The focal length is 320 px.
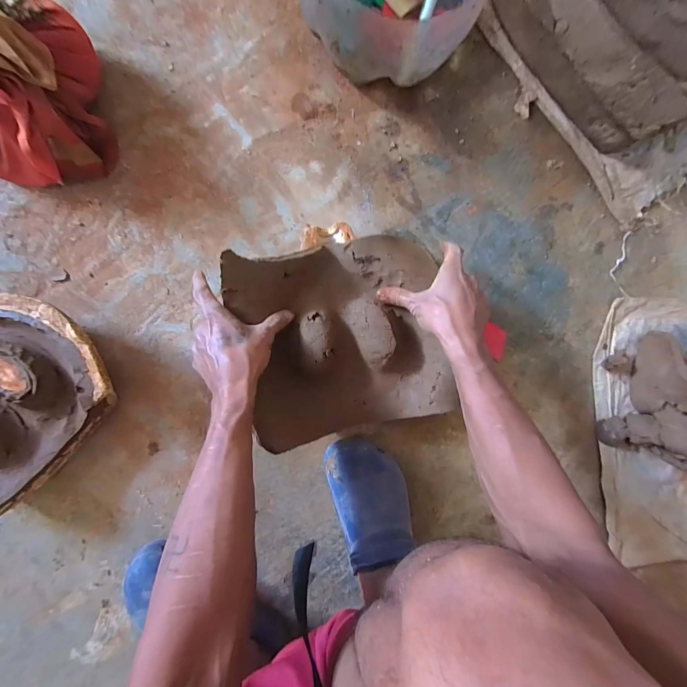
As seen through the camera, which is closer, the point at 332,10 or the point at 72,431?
the point at 332,10

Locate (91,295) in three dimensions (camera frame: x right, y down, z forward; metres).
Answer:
(-0.352, -0.067, 0.442)

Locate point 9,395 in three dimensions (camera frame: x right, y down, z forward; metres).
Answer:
(-0.396, 0.062, 0.375)

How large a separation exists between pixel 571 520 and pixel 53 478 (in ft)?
2.058

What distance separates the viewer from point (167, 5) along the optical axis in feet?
1.407

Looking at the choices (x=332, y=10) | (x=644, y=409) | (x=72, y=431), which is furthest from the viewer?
(x=644, y=409)

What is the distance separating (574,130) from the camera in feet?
1.602

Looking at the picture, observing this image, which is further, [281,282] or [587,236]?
[587,236]

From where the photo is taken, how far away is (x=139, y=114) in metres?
0.432

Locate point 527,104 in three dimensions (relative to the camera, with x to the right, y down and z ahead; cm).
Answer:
(28.4, -36.9, 48.8)

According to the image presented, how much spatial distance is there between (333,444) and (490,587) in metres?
0.346

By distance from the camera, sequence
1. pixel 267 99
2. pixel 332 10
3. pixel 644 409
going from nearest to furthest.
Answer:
pixel 332 10
pixel 267 99
pixel 644 409

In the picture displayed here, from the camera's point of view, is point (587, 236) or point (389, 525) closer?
point (389, 525)

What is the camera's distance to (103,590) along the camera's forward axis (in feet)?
1.509

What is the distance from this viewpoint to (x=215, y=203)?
1.486 feet

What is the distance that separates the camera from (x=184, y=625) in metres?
0.234

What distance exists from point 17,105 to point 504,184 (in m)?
0.625

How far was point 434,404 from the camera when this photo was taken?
1.401 feet

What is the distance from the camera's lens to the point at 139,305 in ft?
1.482

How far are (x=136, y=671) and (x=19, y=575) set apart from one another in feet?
1.325

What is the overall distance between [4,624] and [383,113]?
918 mm

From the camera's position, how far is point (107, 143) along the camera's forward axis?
1.389 feet

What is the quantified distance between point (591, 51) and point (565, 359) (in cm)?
42.0
